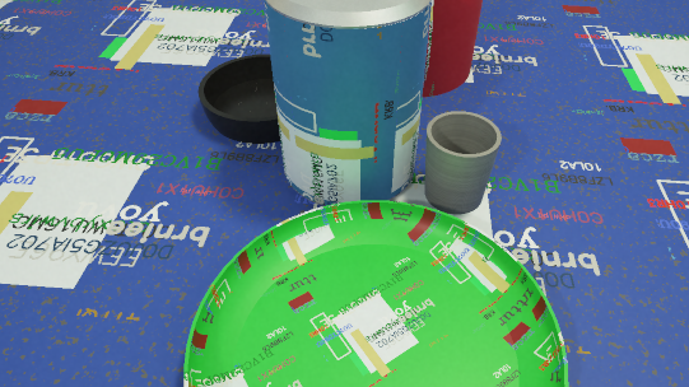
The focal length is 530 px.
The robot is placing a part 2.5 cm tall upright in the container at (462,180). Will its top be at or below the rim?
yes
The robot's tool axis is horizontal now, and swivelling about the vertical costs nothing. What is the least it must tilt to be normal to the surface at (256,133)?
roughly 11°
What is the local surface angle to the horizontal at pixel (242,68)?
roughly 83°
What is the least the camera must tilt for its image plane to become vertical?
roughly 45°
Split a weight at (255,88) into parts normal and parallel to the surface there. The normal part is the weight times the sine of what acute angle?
roughly 90°
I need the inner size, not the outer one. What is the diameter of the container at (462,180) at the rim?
roughly 3.2 cm
